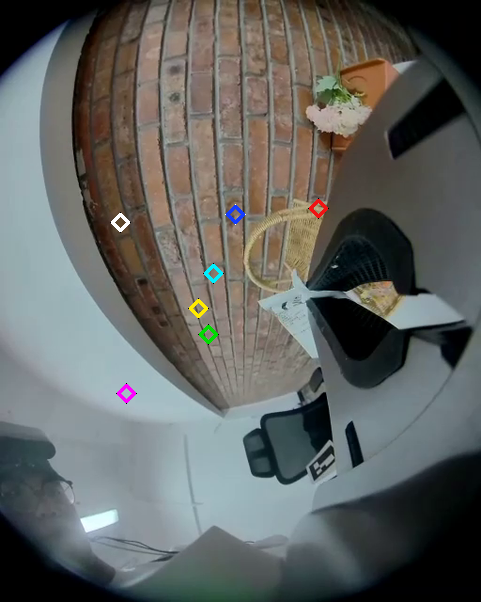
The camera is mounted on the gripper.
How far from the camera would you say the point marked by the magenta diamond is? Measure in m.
0.63
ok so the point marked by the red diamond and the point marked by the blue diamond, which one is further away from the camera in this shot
point marked by the blue diamond
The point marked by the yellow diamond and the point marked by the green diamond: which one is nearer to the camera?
point marked by the yellow diamond
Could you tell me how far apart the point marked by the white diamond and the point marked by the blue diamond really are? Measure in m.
0.29
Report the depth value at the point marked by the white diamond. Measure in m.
0.27
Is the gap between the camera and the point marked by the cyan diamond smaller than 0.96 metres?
yes
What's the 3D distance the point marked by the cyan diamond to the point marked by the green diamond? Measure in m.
0.30
